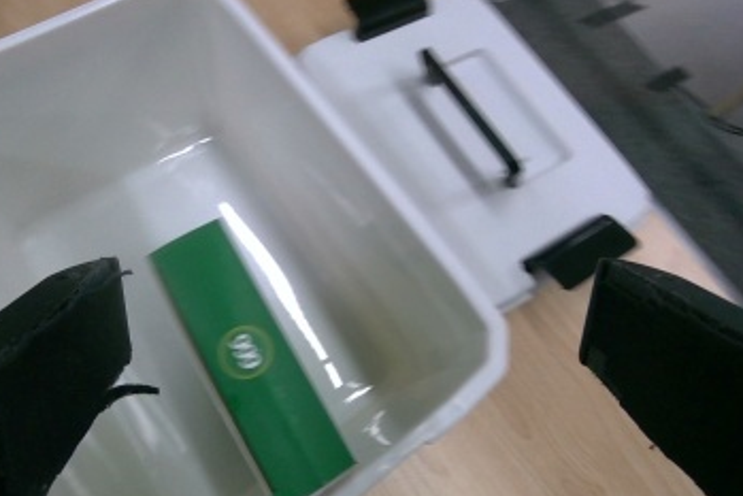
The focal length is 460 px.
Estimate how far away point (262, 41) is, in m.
0.21
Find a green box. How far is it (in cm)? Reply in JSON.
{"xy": [288, 431], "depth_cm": 13.9}
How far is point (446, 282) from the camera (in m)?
0.18
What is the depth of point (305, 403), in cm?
14.2
